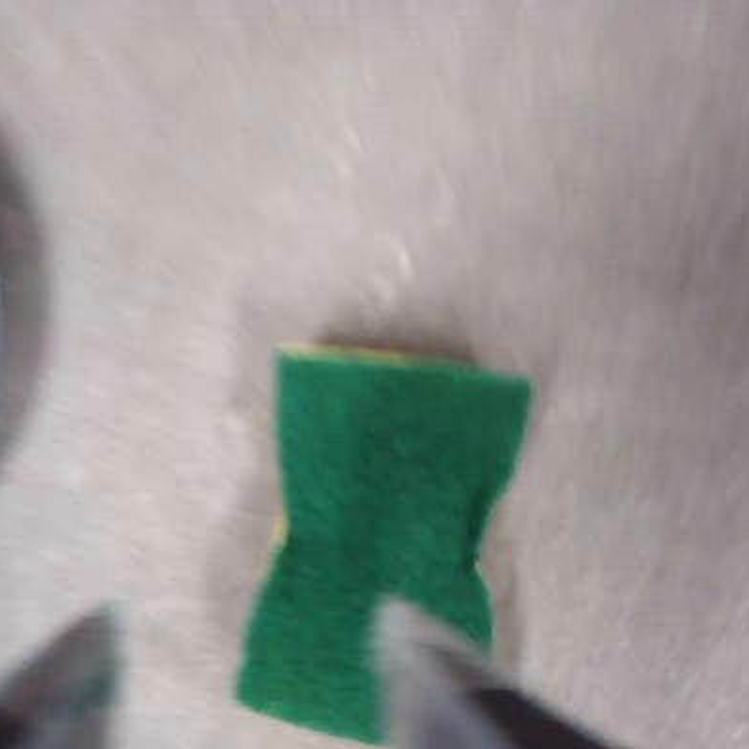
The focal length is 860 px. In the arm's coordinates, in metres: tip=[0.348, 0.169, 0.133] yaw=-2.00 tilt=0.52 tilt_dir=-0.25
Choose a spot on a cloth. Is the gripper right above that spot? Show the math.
Cloth: pixel (388, 545)
Going straight down, the gripper lands at: (285, 602)
Gap right in the image ≈ 0.027 m
Gap up in the image ≈ 0.016 m
Image right, in the arm's axes = (cos(yaw), sin(yaw)) = (cos(-2.00), sin(-2.00)) = (-0.416, -0.909)
Image up, in the arm's axes = (-sin(yaw), cos(yaw)) = (0.909, -0.416)
Move = gap right × image right + gap up × image up = 0.027 × (-0.416, -0.909) + 0.016 × (0.909, -0.416) = (0.003, -0.031) m
Goal = tip + move = (0.348, 0.169) + (0.003, -0.031) = (0.351, 0.138) m
Distance to move = √(0.003² + (-0.031)²) = 0.031 m
Lined up (within 0.02 m)? 0.031 ≥ 0.02, so no
